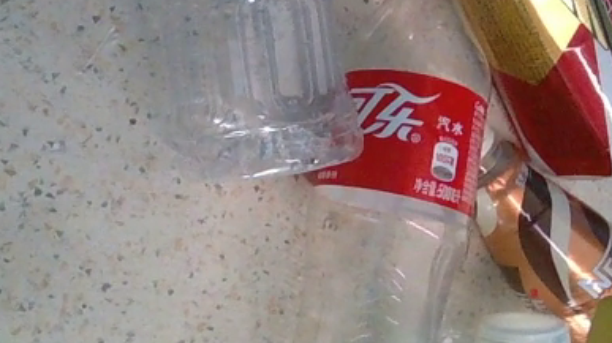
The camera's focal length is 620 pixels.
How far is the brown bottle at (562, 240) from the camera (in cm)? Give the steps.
Real size ≈ 5.2 cm
Opposite edges: (513, 289), (592, 211)
Apparent size = √((592 − 513)² + (289 − 211)²) = 111 px
Distance from the camera = focal length × real size ÷ apparent size = 620 × 5.2 ÷ 111 = 29.0 cm
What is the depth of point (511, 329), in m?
0.275
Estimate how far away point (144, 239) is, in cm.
21.7
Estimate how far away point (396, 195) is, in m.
0.214
